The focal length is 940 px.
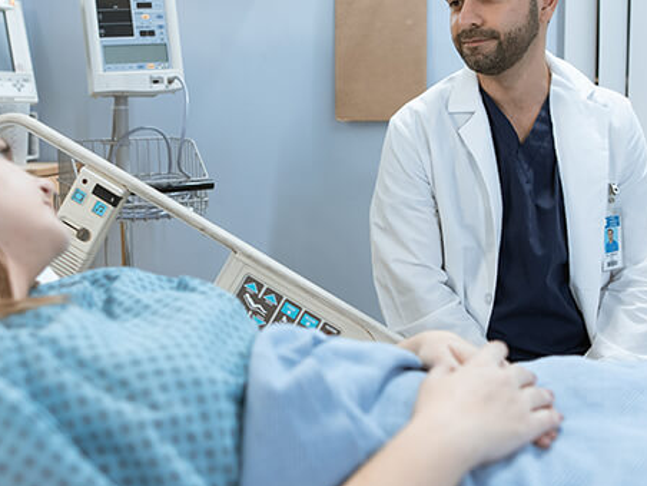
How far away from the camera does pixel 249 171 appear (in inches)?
119

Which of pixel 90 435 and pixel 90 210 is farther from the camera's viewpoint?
pixel 90 210

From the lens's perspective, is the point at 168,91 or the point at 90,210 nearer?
the point at 90,210

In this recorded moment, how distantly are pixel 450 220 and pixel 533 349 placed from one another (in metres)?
0.35

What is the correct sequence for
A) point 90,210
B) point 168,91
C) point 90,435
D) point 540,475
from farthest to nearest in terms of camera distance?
point 168,91 > point 90,210 > point 540,475 > point 90,435

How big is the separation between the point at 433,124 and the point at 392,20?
826mm

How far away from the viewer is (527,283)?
6.99ft

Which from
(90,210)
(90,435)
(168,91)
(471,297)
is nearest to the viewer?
(90,435)

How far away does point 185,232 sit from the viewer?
3041 mm

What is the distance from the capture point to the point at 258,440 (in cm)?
83

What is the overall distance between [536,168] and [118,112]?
48.9 inches

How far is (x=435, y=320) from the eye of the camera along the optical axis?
2063 millimetres

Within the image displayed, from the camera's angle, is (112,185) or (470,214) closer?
(112,185)

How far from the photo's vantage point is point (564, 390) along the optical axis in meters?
1.09

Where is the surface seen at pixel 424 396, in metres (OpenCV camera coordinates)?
(0.10, 0.15, 0.95)

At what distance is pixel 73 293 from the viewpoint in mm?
1064

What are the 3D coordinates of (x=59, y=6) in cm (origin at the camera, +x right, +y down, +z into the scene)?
(-83, -74, 289)

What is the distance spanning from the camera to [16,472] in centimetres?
69

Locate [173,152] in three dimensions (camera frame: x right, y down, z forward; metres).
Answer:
(-0.48, -0.29, 2.96)

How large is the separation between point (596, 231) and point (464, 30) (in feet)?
1.84

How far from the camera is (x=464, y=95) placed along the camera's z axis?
7.23 ft

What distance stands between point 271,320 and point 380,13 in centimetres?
149

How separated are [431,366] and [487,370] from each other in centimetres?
11
